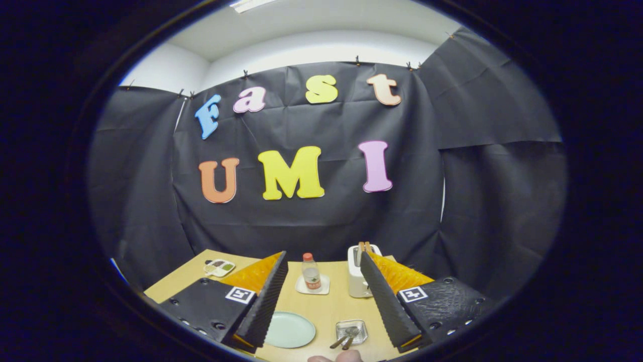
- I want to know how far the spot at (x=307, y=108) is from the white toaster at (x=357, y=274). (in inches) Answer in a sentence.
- The distance of the spot at (x=307, y=108) from the white toaster at (x=357, y=274) is about 35.9 inches.
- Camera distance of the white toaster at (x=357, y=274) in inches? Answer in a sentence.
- The photo places the white toaster at (x=357, y=274) at a depth of 16.1 inches.
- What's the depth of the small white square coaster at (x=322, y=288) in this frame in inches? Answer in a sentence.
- The camera sees the small white square coaster at (x=322, y=288) at a depth of 19.6 inches.
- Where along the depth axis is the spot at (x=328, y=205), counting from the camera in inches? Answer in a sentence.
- The spot at (x=328, y=205) appears at a camera distance of 32.5 inches.
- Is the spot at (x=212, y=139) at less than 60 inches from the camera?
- yes
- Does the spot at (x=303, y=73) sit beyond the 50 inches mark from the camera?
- no
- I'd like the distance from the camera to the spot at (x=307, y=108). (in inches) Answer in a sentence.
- From where the picture was taken, the spot at (x=307, y=108) is about 31.8 inches away.
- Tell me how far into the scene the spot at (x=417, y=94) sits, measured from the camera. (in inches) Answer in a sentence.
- The camera sees the spot at (x=417, y=94) at a depth of 28.9 inches.
